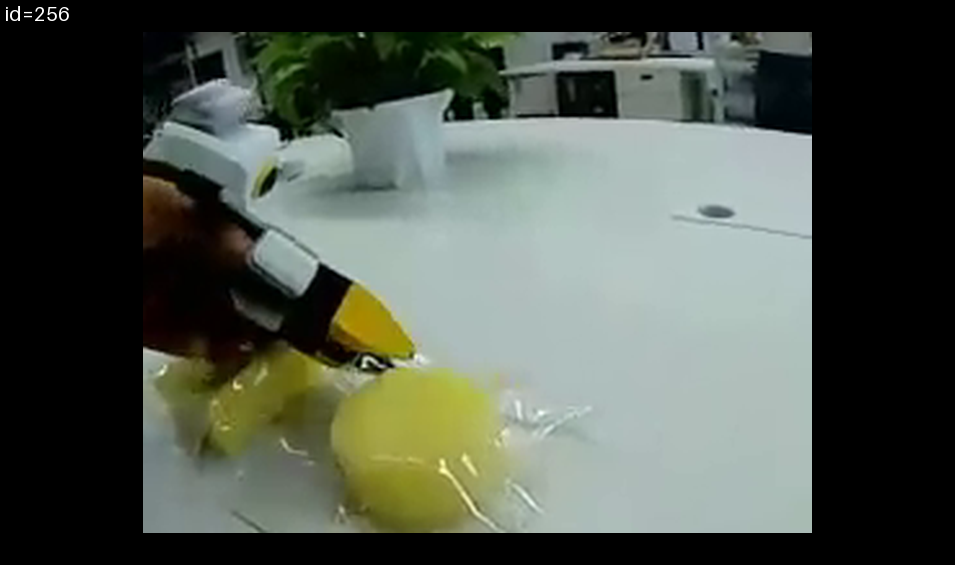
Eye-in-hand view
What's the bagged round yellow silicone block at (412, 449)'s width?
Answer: ~0.078 meters
